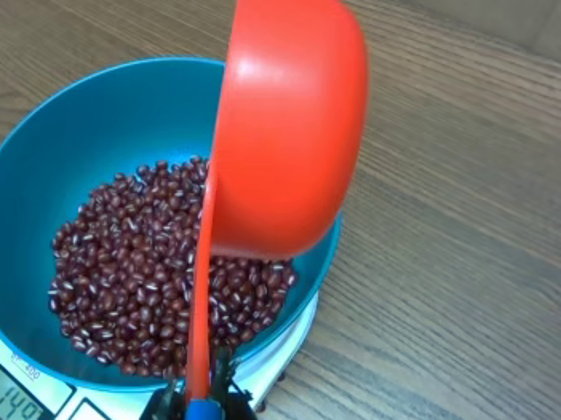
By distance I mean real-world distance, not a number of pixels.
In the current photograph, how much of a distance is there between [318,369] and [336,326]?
2.7cm

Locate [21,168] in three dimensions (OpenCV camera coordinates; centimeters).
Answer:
(-13.3, -2.2, 25.2)

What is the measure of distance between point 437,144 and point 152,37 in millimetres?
240

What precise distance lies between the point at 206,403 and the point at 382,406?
0.23 meters

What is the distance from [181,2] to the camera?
1.467 ft

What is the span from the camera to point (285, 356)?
273mm

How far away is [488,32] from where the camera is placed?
0.42m

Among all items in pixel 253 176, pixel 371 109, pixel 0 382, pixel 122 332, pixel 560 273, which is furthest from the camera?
pixel 371 109

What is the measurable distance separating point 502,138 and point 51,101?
11.37 inches

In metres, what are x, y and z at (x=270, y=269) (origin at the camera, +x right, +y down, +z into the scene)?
(-0.006, 0.030, 0.265)

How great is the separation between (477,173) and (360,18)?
16.4 centimetres

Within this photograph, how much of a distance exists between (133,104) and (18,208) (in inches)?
3.27

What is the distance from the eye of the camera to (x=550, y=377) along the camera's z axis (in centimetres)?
29.1

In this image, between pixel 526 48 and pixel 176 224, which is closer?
pixel 176 224

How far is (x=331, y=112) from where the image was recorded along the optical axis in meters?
0.11

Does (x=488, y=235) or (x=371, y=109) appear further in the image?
(x=371, y=109)

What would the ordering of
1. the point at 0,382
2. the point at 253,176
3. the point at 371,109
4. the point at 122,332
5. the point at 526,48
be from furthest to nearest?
the point at 526,48
the point at 371,109
the point at 0,382
the point at 122,332
the point at 253,176

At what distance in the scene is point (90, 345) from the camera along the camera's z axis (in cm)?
23.8

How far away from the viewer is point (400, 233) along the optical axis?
1.096 ft

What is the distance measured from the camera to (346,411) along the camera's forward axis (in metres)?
0.28

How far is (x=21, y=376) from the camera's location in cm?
26.6

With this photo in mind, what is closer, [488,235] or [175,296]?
[175,296]

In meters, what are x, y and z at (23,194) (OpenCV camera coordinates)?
(-0.133, -0.008, 0.254)
